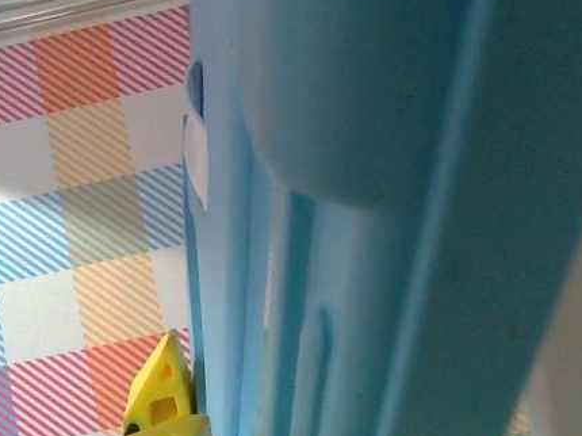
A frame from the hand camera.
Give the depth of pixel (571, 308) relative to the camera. About 25.9 centimeters.
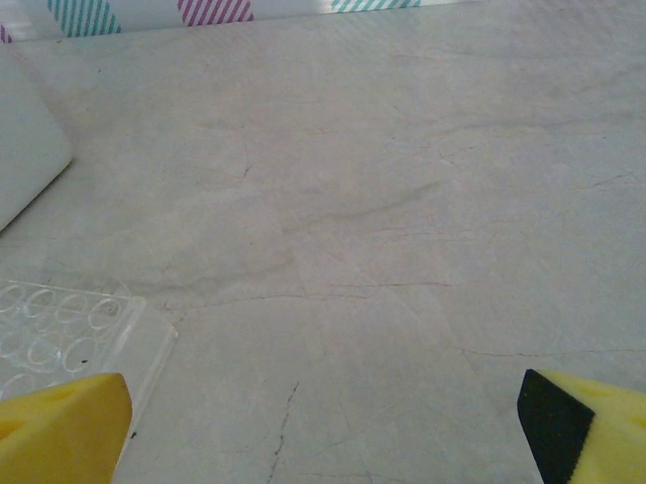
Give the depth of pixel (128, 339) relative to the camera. About 16.6 centimeters.
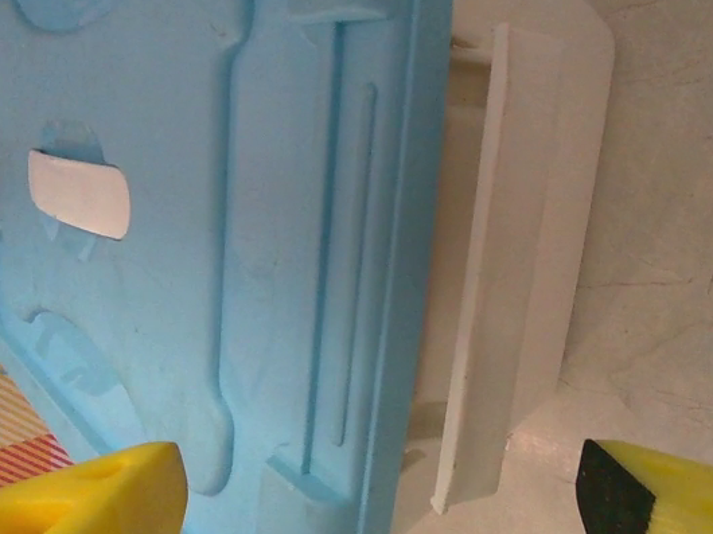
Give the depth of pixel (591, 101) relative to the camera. About 21.2 centimeters.
